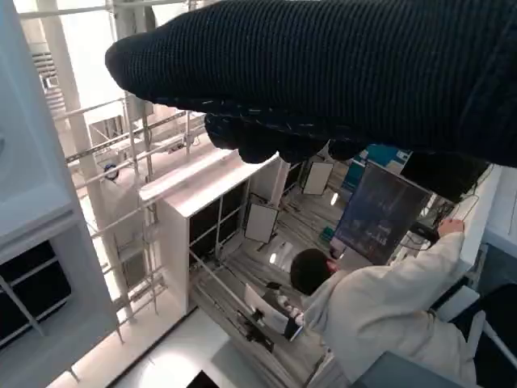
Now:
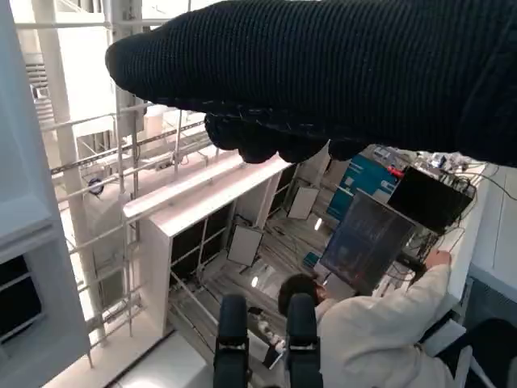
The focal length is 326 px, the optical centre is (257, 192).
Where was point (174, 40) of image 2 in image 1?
on the gripper
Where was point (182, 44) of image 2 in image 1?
on the gripper
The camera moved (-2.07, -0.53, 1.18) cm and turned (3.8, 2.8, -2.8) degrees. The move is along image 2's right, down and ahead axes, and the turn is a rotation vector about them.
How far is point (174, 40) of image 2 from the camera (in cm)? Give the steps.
In image 1: it moves with the camera, so can't triangulate
Depth ≈ 7.7 cm
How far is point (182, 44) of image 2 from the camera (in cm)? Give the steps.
In image 1: it moves with the camera, so can't triangulate
Depth ≈ 7.6 cm
